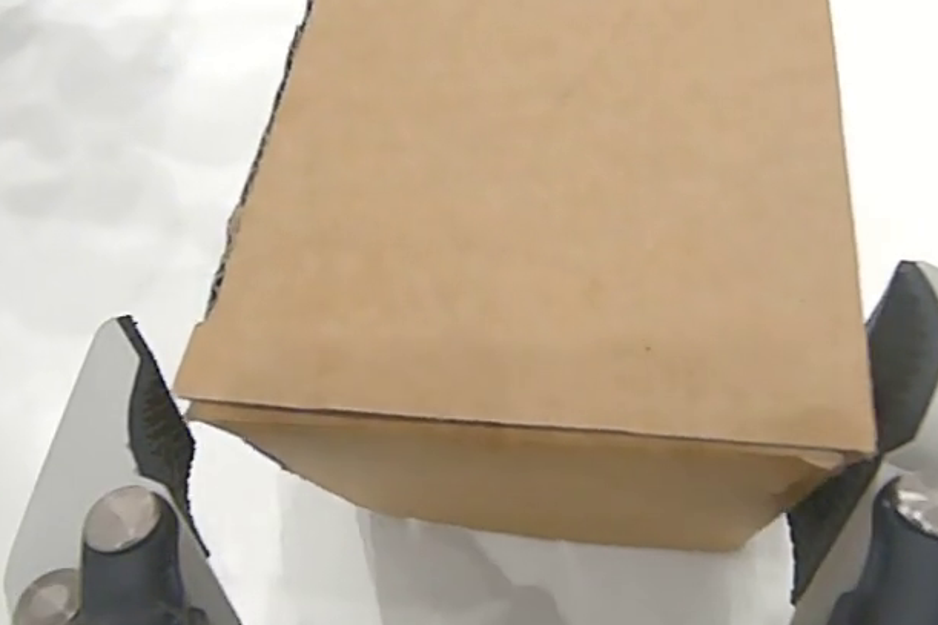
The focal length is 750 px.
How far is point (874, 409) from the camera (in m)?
0.09
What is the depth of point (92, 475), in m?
0.09
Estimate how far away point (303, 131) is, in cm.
10.5
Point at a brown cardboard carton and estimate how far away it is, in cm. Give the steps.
Location: (548, 166)
Endpoints: (225, 245), (855, 236)
Size in pixels = √((855 − 225)² + (245 − 236)²) = 630 px
Real size ≈ 8.1 cm
Distance from the camera = focal length × real size ÷ size in pixels = 750 × 8.1 ÷ 630 = 9.6 cm
